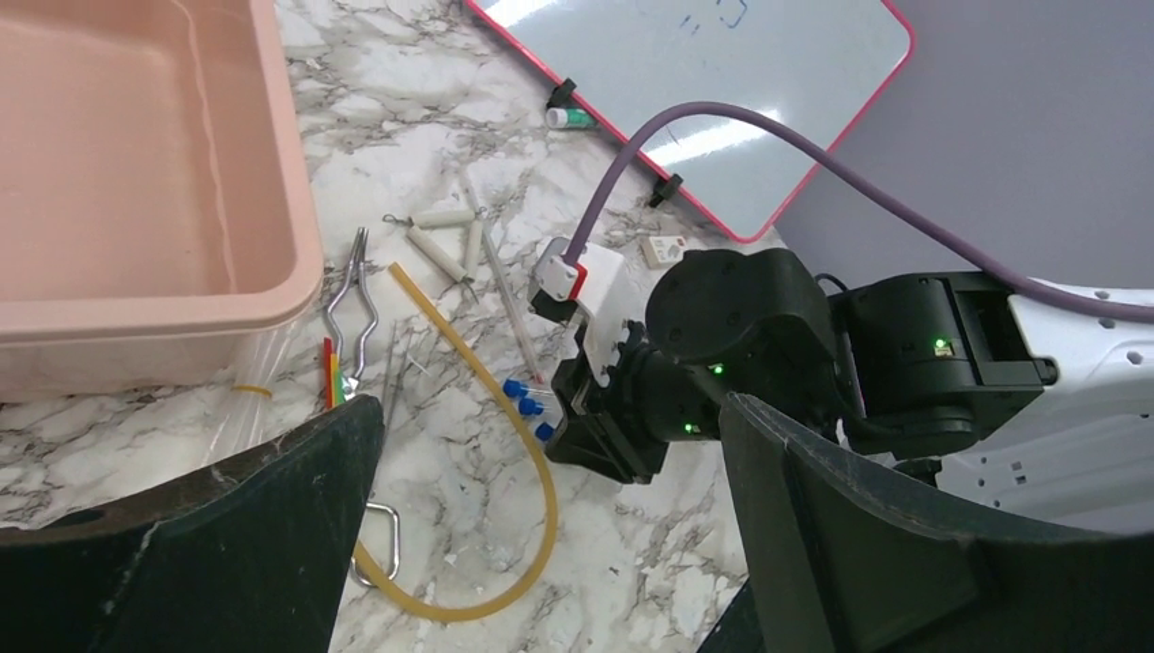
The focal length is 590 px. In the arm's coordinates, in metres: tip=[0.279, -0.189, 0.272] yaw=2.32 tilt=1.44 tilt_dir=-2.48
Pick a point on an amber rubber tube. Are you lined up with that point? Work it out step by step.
Amber rubber tube: pixel (410, 604)
Where the gripper would land if lowered vertically: (317, 563)
Error right in the picture ~ 0.056 m
Error up in the picture ~ -0.019 m
Picture right, in the arm's axes = (cos(yaw), sin(yaw)) = (cos(2.32), sin(2.32)) = (-0.681, 0.732)
Picture up, in the arm's axes = (-sin(yaw), cos(yaw)) = (-0.732, -0.681)
Move = error right * picture right + error up * picture up = 0.056 * (-0.681, 0.732) + (-0.019) * (-0.732, -0.681) = (-0.024, 0.054) m
Goal = tip + move = (0.279, -0.189) + (-0.024, 0.054) = (0.255, -0.135) m
Length of the move = sqrt((-0.024)**2 + 0.054**2) = 0.059 m
Lined up (within 0.02 m)? 0.059 >= 0.02, so no
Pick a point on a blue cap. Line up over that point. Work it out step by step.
Blue cap: pixel (531, 408)
Where the gripper would land if lowered vertically: (317, 563)
Error right in the picture ~ 0.130 m
Error up in the picture ~ 0.124 m
Picture right, in the arm's axes = (cos(yaw), sin(yaw)) = (cos(2.32), sin(2.32)) = (-0.681, 0.732)
Picture up, in the arm's axes = (-sin(yaw), cos(yaw)) = (-0.732, -0.681)
Move = error right * picture right + error up * picture up = 0.130 * (-0.681, 0.732) + 0.124 * (-0.732, -0.681) = (-0.179, 0.011) m
Goal = tip + move = (0.279, -0.189) + (-0.179, 0.011) = (0.100, -0.178) m
Length of the move = sqrt((-0.179)**2 + 0.011**2) = 0.179 m
Lined up before the move (within 0.02 m)? 0.179 >= 0.02, so no
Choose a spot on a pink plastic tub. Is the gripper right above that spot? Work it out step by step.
Pink plastic tub: pixel (162, 261)
Where the gripper would land if lowered vertically: (317, 563)
Error right in the picture ~ -0.124 m
Error up in the picture ~ 0.158 m
Picture right, in the arm's axes = (cos(yaw), sin(yaw)) = (cos(2.32), sin(2.32)) = (-0.681, 0.732)
Picture up, in the arm's axes = (-sin(yaw), cos(yaw)) = (-0.732, -0.681)
Move = error right * picture right + error up * picture up = -0.124 * (-0.681, 0.732) + 0.158 * (-0.732, -0.681) = (-0.031, -0.198) m
Goal = tip + move = (0.279, -0.189) + (-0.031, -0.198) = (0.248, -0.387) m
Length of the move = sqrt((-0.031)**2 + (-0.198)**2) = 0.200 m
Lined up (within 0.02 m)? 0.200 >= 0.02, so no
